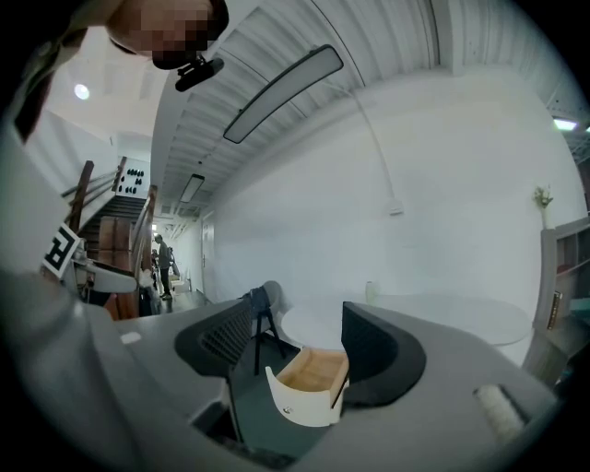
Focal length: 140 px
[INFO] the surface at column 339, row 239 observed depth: 1.03 m
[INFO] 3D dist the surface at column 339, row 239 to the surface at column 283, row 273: 0.68 m
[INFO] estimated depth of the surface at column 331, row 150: 1.11 m
